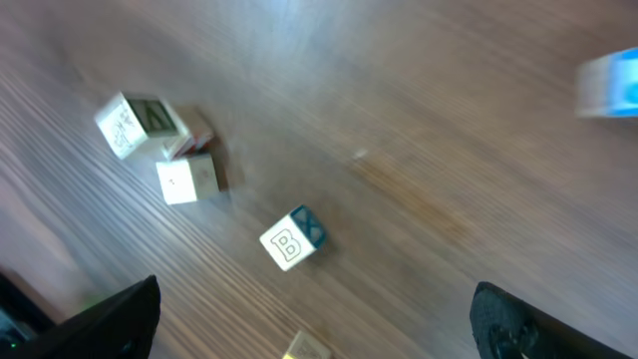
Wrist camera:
Prompt: Would the blue-bordered cube located at <608, 75> need a longer hook than the white cube located at <186, 174> to pull it in to the camera?
Response: no

Prompt: If a grasp were aimed at the exact centre of this view, on which side of the white cube located at <186, 174> would the gripper close, right or left?
Response: right

Prompt: To put a marker next to the white cube located at <186, 174> on the side nearest the blue-bordered cube located at <608, 75>, should it go on the right or left of the white cube located at <186, 174> in the photo?
Response: right

Prompt: Sliding the camera sideways to get the blue-bordered cube located at <608, 75> out of the shot quickest, which way should it move, left or right?
Response: left

